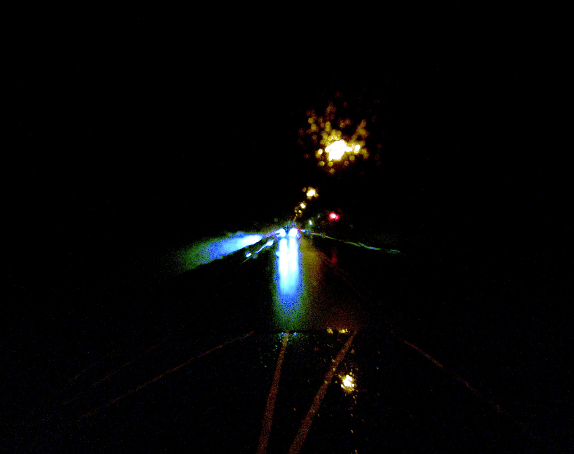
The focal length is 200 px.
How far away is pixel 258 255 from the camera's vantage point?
485 inches

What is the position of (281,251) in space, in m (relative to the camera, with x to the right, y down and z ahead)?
(-0.51, 1.57, 14.60)

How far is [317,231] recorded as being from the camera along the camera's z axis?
1977 inches

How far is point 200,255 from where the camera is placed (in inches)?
306

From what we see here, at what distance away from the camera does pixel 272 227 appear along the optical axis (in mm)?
39084

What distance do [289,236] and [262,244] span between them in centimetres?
1090

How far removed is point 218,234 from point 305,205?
77.2 ft

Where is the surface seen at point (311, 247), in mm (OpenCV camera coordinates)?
(1894, 1457, 16118)

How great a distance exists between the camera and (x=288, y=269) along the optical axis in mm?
8051

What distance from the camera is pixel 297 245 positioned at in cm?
1767

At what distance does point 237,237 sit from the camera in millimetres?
13092

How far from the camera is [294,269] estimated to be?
8.14 metres

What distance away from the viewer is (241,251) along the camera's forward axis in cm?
1311

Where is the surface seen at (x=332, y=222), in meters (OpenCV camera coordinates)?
(7.21, -1.04, 32.51)
